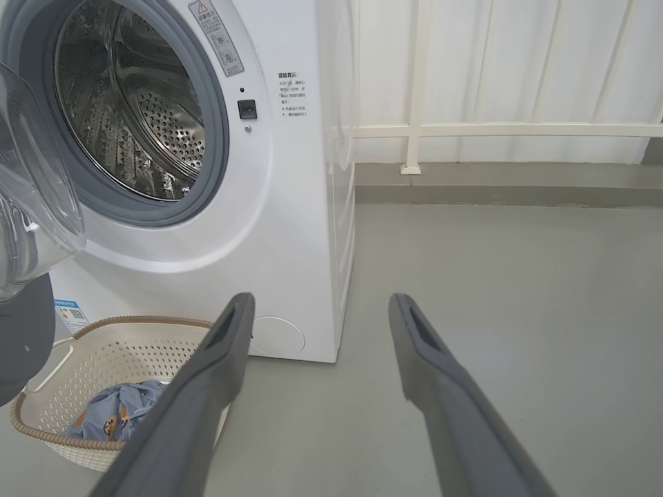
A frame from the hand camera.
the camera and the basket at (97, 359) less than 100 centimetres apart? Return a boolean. true
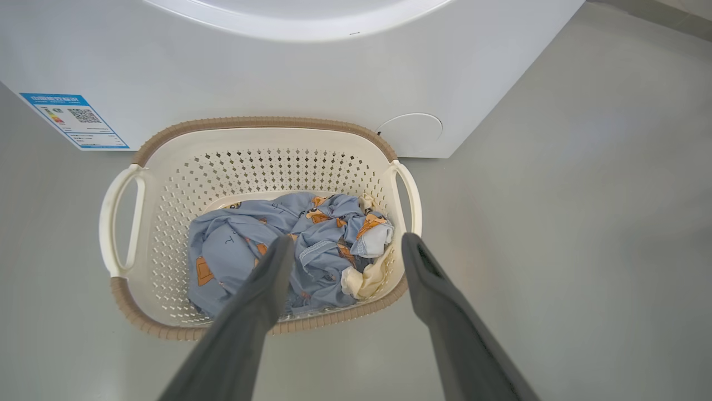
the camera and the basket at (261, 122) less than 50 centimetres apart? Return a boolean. true
